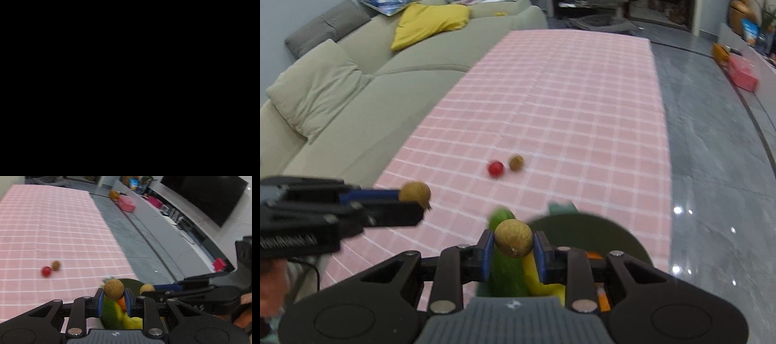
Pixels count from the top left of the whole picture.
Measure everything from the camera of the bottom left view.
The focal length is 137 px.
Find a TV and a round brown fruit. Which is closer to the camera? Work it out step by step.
TV: at (205, 185), depth ~ 121.9 cm
Round brown fruit: at (113, 289), depth ~ 14.4 cm
Comparison: 14.4 < 121.9
Closer to the camera: round brown fruit
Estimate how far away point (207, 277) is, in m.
0.172
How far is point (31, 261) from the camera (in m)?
0.363
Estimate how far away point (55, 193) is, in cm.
75.4
